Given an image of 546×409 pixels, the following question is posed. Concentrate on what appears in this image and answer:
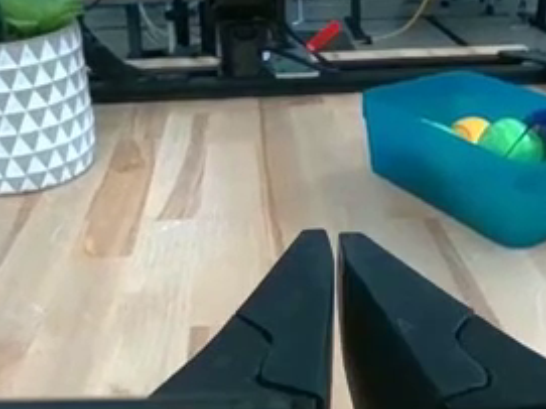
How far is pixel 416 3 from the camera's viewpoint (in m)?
5.11

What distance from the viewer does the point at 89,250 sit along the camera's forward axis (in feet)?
1.50

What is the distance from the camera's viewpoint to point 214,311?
0.40 m

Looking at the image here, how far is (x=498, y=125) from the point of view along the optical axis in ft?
1.65

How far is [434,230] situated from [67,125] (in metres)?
0.30

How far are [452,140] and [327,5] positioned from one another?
4773 millimetres

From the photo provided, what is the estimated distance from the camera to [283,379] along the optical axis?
0.06 metres

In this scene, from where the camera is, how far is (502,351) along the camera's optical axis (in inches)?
2.67

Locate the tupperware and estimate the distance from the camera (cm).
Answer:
(502, 198), 43.0 cm

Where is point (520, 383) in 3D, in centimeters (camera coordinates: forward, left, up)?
(6.1, -2.3, -1.6)

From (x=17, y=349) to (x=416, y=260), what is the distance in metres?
0.25

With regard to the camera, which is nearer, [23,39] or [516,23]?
[23,39]

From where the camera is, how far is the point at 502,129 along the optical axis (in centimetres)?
49.8

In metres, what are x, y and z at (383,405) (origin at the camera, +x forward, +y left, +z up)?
(0.080, -0.013, -0.024)

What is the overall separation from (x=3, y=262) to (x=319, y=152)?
0.926 ft

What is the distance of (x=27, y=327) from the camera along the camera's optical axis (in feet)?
1.26
